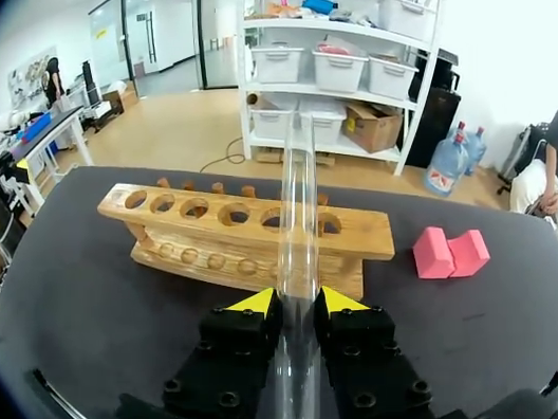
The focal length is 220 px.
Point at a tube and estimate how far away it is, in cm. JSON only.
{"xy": [298, 352], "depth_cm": 8.7}
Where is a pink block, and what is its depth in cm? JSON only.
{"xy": [434, 258], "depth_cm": 18.6}
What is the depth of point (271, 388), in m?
0.131
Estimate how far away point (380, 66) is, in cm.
101.6
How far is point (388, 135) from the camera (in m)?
1.430
